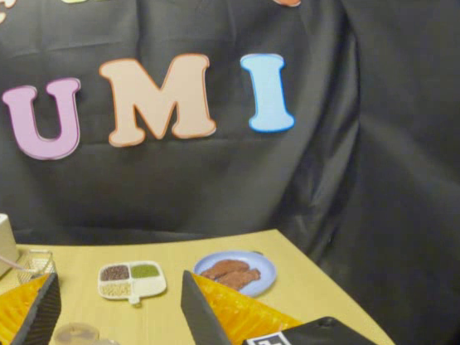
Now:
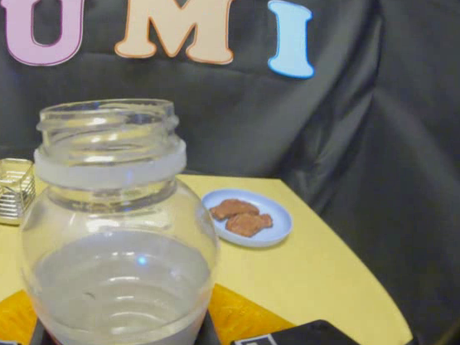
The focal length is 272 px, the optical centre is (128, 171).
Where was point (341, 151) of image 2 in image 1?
[335, 189]
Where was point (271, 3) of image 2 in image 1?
[243, 60]
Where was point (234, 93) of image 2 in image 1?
[222, 159]
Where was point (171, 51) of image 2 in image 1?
[159, 134]
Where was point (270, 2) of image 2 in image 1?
[242, 58]
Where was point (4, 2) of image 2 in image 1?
[5, 98]
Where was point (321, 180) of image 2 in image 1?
[318, 219]
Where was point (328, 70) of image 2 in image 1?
[309, 112]
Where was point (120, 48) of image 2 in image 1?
[113, 138]
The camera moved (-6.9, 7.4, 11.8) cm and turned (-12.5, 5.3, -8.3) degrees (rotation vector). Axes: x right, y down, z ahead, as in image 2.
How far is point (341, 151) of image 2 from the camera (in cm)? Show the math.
Match in image 1: (335, 189)
Lens distortion: too large to triangulate
Depth ≈ 69.7 cm
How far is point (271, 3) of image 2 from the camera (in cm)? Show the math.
Match in image 1: (243, 60)
Lens distortion: too large to triangulate
Depth ≈ 59.3 cm
